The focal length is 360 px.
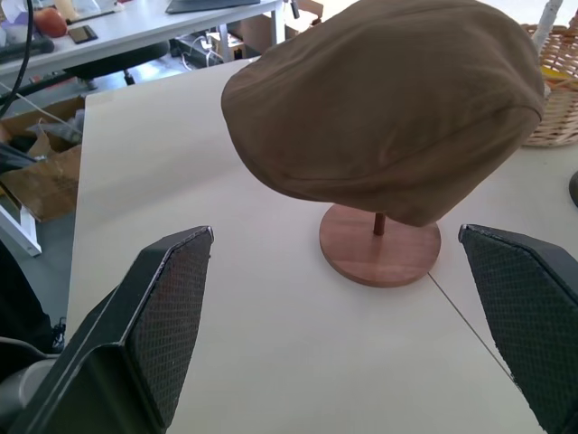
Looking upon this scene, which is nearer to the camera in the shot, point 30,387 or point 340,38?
point 340,38

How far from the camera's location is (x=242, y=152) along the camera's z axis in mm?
262

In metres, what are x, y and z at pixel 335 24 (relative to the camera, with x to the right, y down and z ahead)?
(0.038, -0.141, 0.259)

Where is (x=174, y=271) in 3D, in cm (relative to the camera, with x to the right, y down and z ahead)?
(-2.3, 1.2, 7.5)

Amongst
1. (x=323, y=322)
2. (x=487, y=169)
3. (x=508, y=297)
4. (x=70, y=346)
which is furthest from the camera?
(x=323, y=322)

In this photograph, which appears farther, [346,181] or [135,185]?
[135,185]

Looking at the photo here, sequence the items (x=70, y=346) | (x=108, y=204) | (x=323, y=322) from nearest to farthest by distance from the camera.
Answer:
(x=70, y=346) → (x=323, y=322) → (x=108, y=204)

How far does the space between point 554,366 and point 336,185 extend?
17.3 centimetres

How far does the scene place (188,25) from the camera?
1169 mm

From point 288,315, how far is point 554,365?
301mm

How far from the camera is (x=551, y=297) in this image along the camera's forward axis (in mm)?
68

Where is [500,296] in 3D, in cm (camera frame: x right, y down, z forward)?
(5.2, 1.9, 8.5)

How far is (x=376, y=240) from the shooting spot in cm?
40.2

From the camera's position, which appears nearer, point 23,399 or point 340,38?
point 340,38

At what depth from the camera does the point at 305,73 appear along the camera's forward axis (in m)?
0.241

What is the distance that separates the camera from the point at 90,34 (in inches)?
44.46

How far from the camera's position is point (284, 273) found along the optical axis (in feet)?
1.285

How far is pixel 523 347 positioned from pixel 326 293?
29.9cm

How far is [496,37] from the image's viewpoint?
0.221 m

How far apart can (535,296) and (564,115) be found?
21.48 inches

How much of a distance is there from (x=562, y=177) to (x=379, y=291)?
0.310m

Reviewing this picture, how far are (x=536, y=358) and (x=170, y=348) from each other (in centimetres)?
7.5

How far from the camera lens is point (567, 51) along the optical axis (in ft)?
1.861
